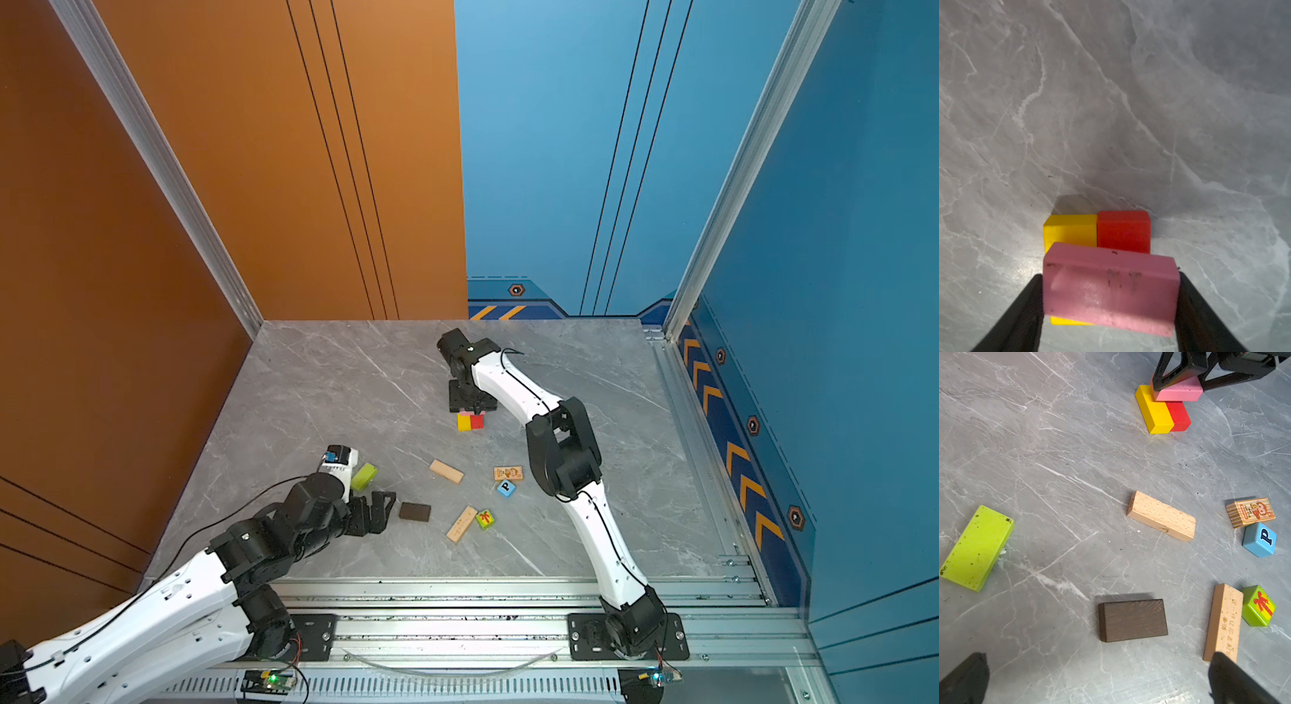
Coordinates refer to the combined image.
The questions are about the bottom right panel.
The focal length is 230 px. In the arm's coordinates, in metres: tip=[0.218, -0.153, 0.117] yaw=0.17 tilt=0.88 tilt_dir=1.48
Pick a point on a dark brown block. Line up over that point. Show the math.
Dark brown block: at (1133, 620)
Going straight down, the gripper lands at: (1056, 649)
Gap right in the image ≈ 0.062 m
Gap up in the image ≈ 0.020 m
Image right, in the arm's axes = (cos(yaw), sin(yaw)) = (cos(0.17), sin(0.17)) = (0.986, 0.169)
Image up, in the arm's axes = (-sin(yaw), cos(yaw)) = (-0.169, 0.986)
Move = gap right × image right + gap up × image up = 0.062 × (0.986, 0.169) + 0.020 × (-0.169, 0.986) = (0.058, 0.030) m
Target = tip + move = (0.218, -0.153) + (0.058, 0.030) = (0.276, -0.123) m
Distance to move = √(0.058² + 0.030²) = 0.065 m
Lined up already (within 0.02 m)? 0.065 ≥ 0.02, so no
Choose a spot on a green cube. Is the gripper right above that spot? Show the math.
Green cube: at (1258, 606)
Going straight down, the gripper lands at: (1056, 649)
Gap right in the image ≈ 0.204 m
Gap up in the image ≈ 0.034 m
Image right, in the arm's axes = (cos(yaw), sin(yaw)) = (cos(0.17), sin(0.17)) = (0.986, 0.169)
Image up, in the arm's axes = (-sin(yaw), cos(yaw)) = (-0.169, 0.986)
Move = gap right × image right + gap up × image up = 0.204 × (0.986, 0.169) + 0.034 × (-0.169, 0.986) = (0.195, 0.068) m
Target = tip + move = (0.218, -0.153) + (0.195, 0.068) = (0.413, -0.085) m
Distance to move = √(0.195² + 0.068²) = 0.207 m
Lined up (within 0.02 m)? 0.207 ≥ 0.02, so no
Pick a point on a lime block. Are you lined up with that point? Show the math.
Lime block: at (977, 548)
Going straight down, the gripper lands at: (1056, 649)
Gap right in the image ≈ -0.069 m
Gap up in the image ≈ 0.070 m
Image right, in the arm's axes = (cos(yaw), sin(yaw)) = (cos(0.17), sin(0.17)) = (0.986, 0.169)
Image up, in the arm's axes = (-sin(yaw), cos(yaw)) = (-0.169, 0.986)
Move = gap right × image right + gap up × image up = -0.069 × (0.986, 0.169) + 0.070 × (-0.169, 0.986) = (-0.080, 0.057) m
Target = tip + move = (0.218, -0.153) + (-0.080, 0.057) = (0.138, -0.096) m
Distance to move = √((-0.080)² + 0.057²) = 0.098 m
Lined up (within 0.02 m)? 0.098 ≥ 0.02, so no
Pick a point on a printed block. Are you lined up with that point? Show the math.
Printed block: at (1249, 512)
Going straight down, the gripper lands at: (1056, 649)
Gap right in the image ≈ 0.226 m
Gap up in the image ≈ 0.141 m
Image right, in the arm's axes = (cos(yaw), sin(yaw)) = (cos(0.17), sin(0.17)) = (0.986, 0.169)
Image up, in the arm's axes = (-sin(yaw), cos(yaw)) = (-0.169, 0.986)
Move = gap right × image right + gap up × image up = 0.226 × (0.986, 0.169) + 0.141 × (-0.169, 0.986) = (0.199, 0.177) m
Target = tip + move = (0.218, -0.153) + (0.199, 0.177) = (0.417, 0.024) m
Distance to move = √(0.199² + 0.177²) = 0.266 m
Lined up (within 0.02 m)? 0.266 ≥ 0.02, so no
